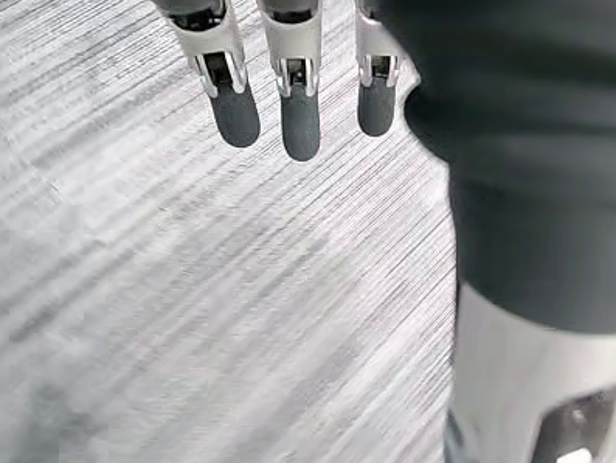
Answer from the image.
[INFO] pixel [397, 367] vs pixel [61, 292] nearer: Pixel [61, 292]
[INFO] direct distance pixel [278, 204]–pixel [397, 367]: 24.0 cm
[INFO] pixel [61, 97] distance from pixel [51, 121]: 2.7 cm
